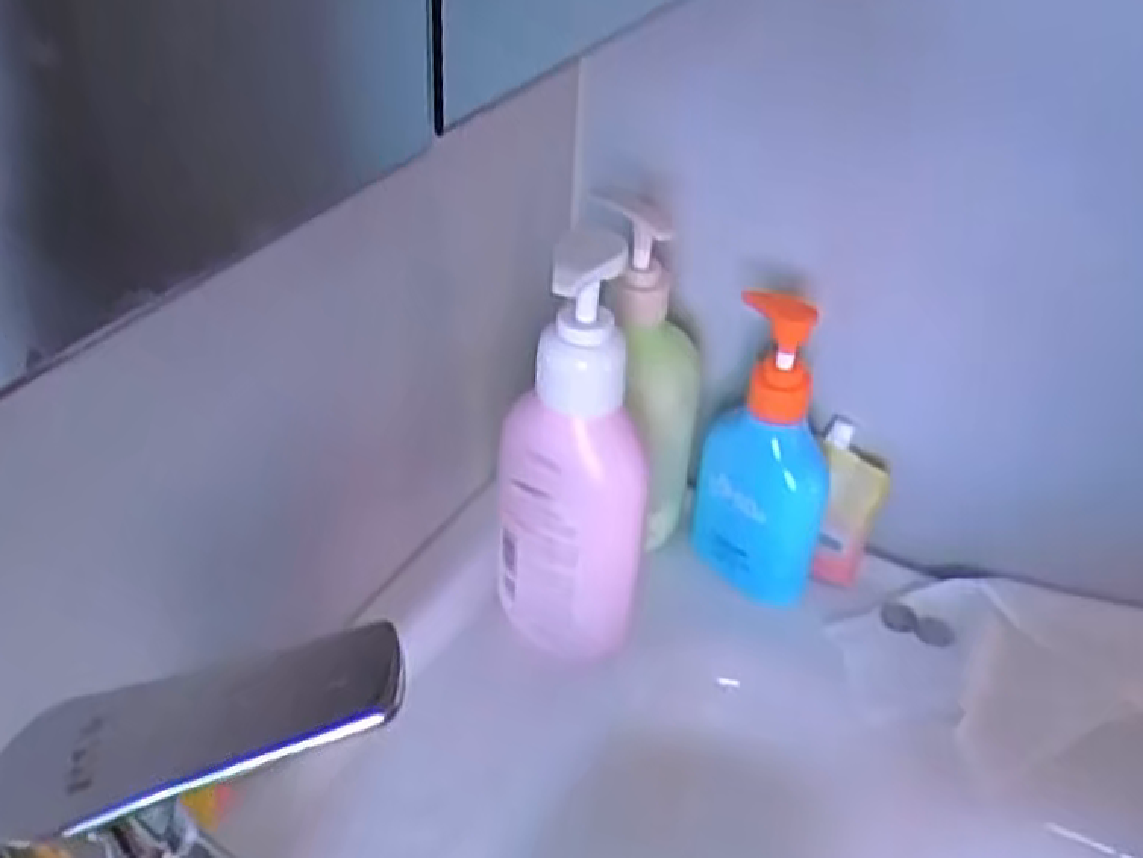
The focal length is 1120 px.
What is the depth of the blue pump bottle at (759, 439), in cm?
57.9
